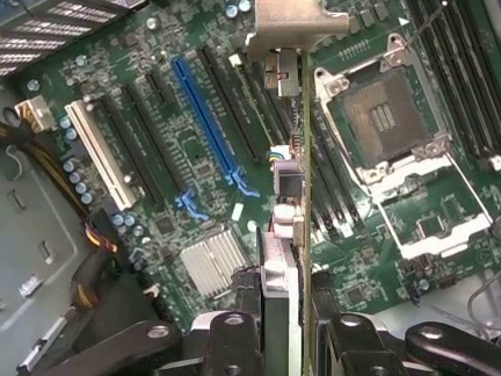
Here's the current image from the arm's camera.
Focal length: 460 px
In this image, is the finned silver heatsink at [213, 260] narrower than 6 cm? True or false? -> true
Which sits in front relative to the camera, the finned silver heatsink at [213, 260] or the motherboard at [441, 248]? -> the motherboard
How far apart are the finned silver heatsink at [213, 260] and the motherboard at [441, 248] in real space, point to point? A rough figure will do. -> roughly 16 cm
